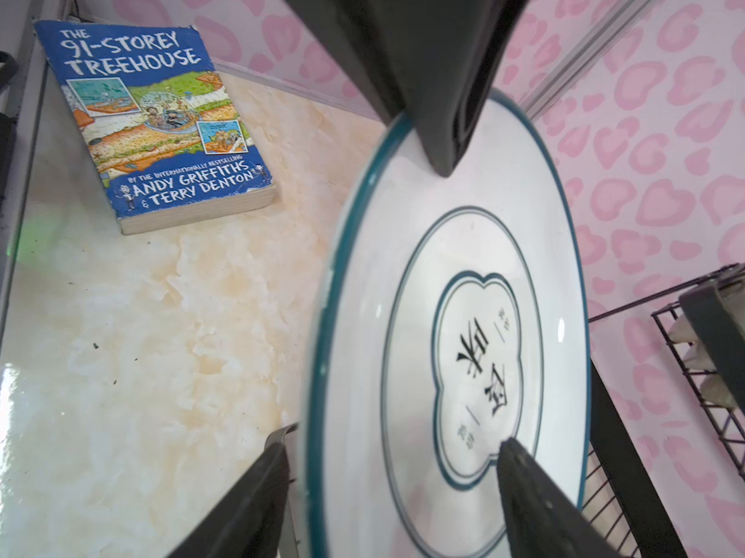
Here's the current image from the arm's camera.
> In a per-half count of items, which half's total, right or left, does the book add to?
Left
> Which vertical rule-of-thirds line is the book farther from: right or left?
Right
